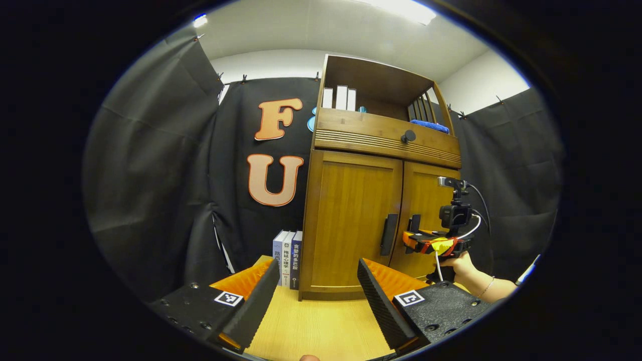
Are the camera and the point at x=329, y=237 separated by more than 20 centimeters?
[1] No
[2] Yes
2
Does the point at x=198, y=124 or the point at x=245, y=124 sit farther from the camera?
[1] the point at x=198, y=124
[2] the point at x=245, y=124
2
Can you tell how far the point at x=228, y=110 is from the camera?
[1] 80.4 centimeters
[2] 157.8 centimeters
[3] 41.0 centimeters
1
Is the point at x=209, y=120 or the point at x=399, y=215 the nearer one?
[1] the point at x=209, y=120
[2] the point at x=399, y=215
2
